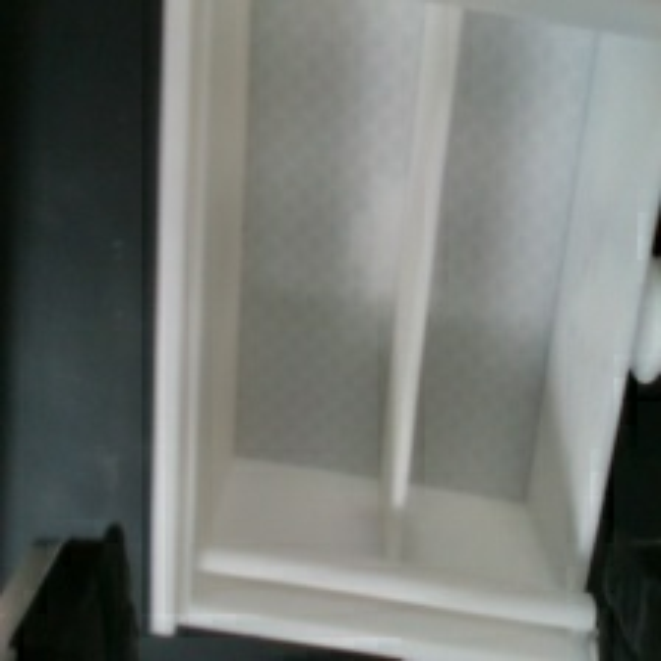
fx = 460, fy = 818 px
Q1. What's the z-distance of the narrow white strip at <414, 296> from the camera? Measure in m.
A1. 0.159

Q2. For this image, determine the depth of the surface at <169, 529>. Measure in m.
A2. 0.134

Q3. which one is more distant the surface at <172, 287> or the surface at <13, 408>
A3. surface at <13, 408>

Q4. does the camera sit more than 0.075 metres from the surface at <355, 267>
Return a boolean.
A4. True

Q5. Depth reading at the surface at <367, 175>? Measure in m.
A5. 0.177

